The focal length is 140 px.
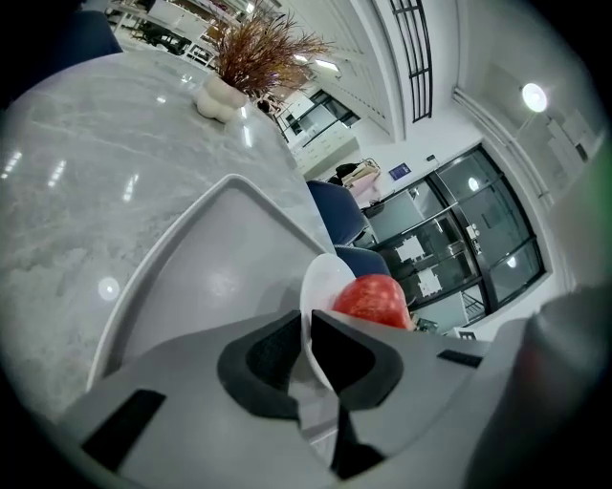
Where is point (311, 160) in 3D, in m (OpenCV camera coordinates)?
(0.151, -2.144, 3.475)

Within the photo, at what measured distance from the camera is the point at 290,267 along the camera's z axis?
0.635 feet

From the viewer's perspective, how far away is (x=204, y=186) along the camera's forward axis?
0.501 feet

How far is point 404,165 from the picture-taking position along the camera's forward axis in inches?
104.62

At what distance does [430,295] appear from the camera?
95.71 inches

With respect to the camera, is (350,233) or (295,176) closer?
(295,176)

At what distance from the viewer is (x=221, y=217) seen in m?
0.14

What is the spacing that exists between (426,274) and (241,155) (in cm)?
366.5

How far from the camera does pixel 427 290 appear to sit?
247.8 cm

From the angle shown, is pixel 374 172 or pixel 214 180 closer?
pixel 214 180

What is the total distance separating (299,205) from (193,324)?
0.32 meters

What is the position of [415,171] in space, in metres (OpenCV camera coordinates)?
(2.402, -1.567, 2.524)

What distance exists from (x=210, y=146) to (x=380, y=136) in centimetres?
429.9

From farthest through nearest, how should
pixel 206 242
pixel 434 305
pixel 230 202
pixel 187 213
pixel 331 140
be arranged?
pixel 331 140, pixel 434 305, pixel 230 202, pixel 206 242, pixel 187 213

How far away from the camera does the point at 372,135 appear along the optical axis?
305.7cm

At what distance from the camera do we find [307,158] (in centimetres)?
355.0

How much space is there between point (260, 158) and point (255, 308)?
0.33m
